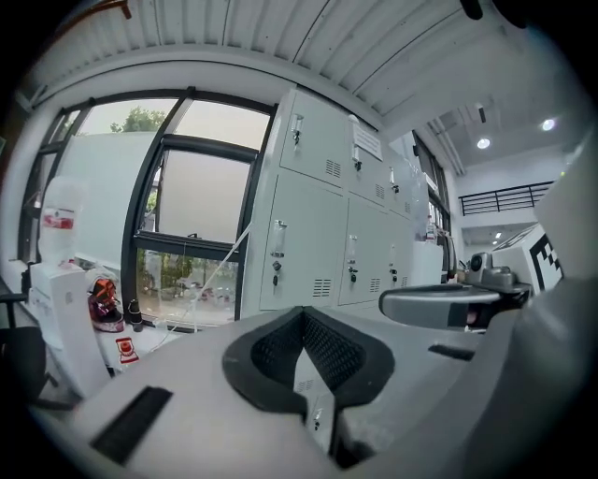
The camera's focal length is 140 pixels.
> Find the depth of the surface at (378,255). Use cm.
Approximately 59.7 cm.
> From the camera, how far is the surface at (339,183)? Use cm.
Somewhere near 52.0 cm.
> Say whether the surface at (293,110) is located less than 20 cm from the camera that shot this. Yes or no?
no
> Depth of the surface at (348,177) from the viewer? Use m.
Estimated at 0.541 m.
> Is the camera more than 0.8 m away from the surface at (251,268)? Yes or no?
no
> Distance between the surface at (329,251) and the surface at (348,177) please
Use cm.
The distance is about 31.8 cm.
